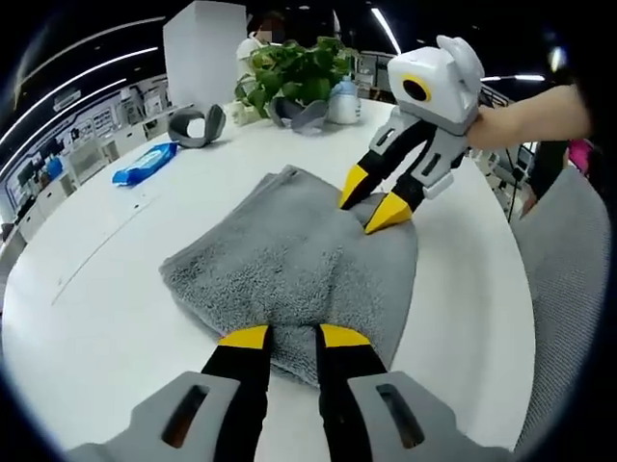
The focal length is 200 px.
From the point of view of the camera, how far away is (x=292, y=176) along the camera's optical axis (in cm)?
22.9

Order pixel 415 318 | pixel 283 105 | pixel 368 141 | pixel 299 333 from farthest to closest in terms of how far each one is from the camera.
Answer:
1. pixel 283 105
2. pixel 368 141
3. pixel 415 318
4. pixel 299 333

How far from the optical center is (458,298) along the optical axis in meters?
0.138

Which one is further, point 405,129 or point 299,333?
point 405,129

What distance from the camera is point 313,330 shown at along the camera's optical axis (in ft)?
0.366

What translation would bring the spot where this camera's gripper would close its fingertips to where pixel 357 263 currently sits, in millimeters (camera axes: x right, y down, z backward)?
(43, -29, -22)

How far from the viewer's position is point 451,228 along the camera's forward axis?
0.682ft

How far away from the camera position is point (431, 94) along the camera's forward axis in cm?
10.7

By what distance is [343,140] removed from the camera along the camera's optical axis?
42.9 cm

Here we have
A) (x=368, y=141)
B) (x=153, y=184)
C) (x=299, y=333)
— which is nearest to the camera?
(x=299, y=333)

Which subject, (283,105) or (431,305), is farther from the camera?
(283,105)

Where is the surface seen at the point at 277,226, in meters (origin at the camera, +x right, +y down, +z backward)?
(-0.022, -0.007, -0.179)

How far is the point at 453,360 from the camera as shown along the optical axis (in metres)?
0.099

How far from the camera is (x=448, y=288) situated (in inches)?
5.78

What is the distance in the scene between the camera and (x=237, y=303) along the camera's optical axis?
0.382 ft

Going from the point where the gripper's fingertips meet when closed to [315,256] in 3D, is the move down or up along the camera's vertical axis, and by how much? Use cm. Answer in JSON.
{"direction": "up", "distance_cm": 3.3}

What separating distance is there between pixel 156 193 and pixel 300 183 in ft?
0.826

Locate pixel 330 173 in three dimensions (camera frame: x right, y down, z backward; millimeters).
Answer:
(43, -92, -298)

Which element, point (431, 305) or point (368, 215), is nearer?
point (431, 305)

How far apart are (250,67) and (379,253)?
27.23 inches

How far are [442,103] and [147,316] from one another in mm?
303

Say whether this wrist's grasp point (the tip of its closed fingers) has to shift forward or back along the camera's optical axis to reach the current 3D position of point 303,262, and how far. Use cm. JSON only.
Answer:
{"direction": "forward", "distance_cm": 2.6}

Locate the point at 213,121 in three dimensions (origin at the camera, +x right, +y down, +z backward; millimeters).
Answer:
(-205, -261, -389)

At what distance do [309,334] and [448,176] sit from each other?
162 mm

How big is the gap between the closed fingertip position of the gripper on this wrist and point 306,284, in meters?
0.019

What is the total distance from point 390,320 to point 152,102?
3707 mm

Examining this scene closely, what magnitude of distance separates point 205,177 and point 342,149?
0.264m
